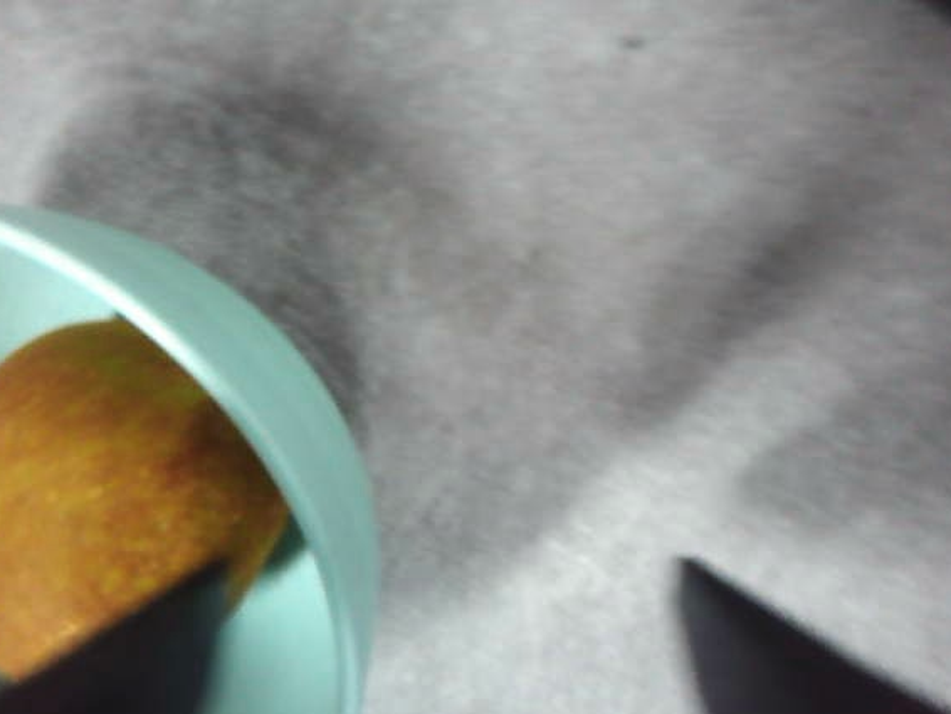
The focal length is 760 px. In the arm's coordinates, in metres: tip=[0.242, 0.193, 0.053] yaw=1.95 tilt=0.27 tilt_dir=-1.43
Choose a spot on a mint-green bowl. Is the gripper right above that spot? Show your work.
Mint-green bowl: at (318, 488)
Going straight down, the gripper lands at: (490, 509)
Gap right in the image ≈ -0.012 m
Gap up in the image ≈ 0.025 m
Image right, in the arm's axes = (cos(yaw), sin(yaw)) = (cos(1.95), sin(1.95)) = (-0.370, 0.929)
Image up, in the arm's axes = (-sin(yaw), cos(yaw)) = (-0.929, -0.370)
Move = gap right × image right + gap up × image up = -0.012 × (-0.370, 0.929) + 0.025 × (-0.929, -0.370) = (-0.019, -0.020) m
Goal = tip + move = (0.242, 0.193) + (-0.019, -0.020) = (0.223, 0.173) m
Distance to move = √((-0.019)² + (-0.020)²) = 0.028 m
Lined up (within 0.02 m)? 0.028 ≥ 0.02, so no
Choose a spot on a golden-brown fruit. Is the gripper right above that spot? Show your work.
Golden-brown fruit: at (66, 504)
Going straight down, the gripper lands at: (490, 509)
Gap right in the image ≈ -0.051 m
Gap up in the image ≈ 0.019 m
Image right, in the arm's axes = (cos(yaw), sin(yaw)) = (cos(1.95), sin(1.95)) = (-0.370, 0.929)
Image up, in the arm's axes = (-sin(yaw), cos(yaw)) = (-0.929, -0.370)
Move = gap right × image right + gap up × image up = -0.051 × (-0.370, 0.929) + 0.019 × (-0.929, -0.370) = (0.001, -0.054) m
Goal = tip + move = (0.242, 0.193) + (0.001, -0.054) = (0.243, 0.139) m
Distance to move = √(0.001² + (-0.054)²) = 0.054 m
Lined up (within 0.02 m)? 0.054 ≥ 0.02, so no
